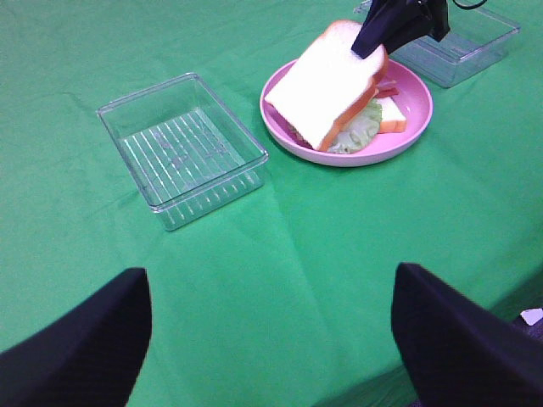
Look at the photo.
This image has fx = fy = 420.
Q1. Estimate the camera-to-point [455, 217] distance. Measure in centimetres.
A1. The depth is 43.3cm.

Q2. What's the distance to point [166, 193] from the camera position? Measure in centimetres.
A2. It's about 47.4cm away.

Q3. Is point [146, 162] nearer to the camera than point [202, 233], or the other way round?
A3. That would be point [202, 233].

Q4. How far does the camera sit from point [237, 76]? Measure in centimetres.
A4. Roughly 61.8cm.

